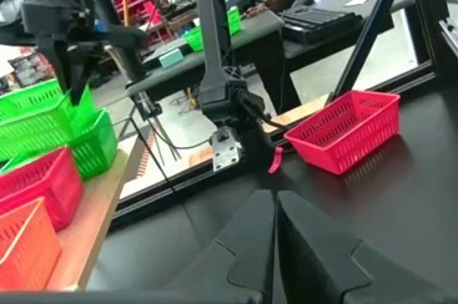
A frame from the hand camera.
> Tell me how far into the scene the orange basket at (14,270) sits, measured from the camera. Use mm. Just the number.
322
> To line the hand up with the orange basket at (14,270), how far left or right, and how far up or down in mm? Just the number. Count right and up as positive.
-191, -156
